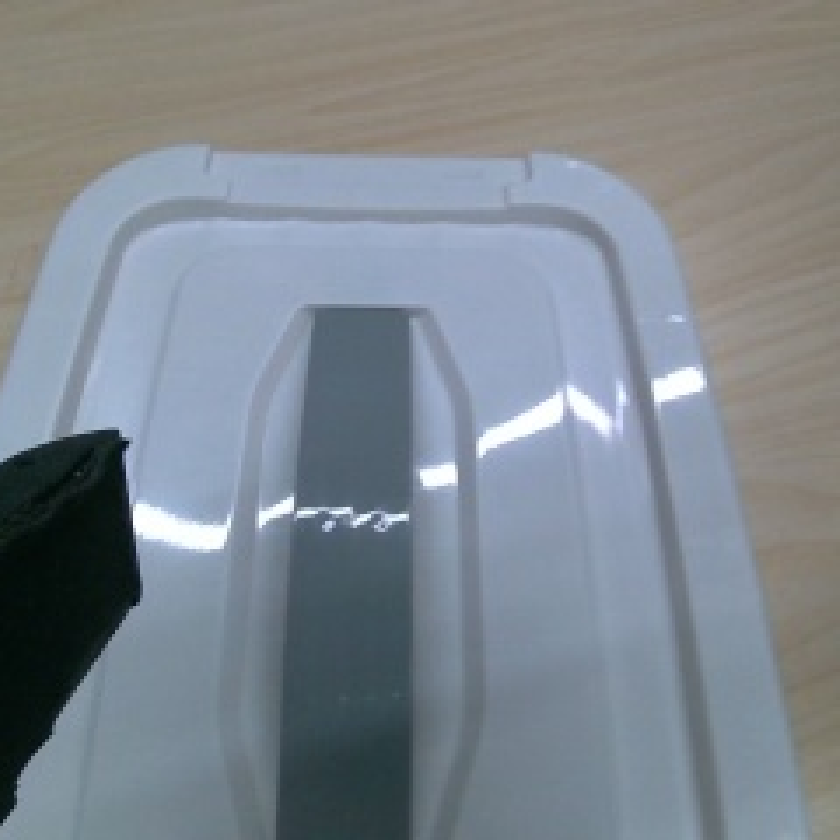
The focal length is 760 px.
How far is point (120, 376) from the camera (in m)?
0.187
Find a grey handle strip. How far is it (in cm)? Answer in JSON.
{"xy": [348, 621], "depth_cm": 15.9}
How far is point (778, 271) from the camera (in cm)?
22.0
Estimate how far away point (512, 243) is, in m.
0.212
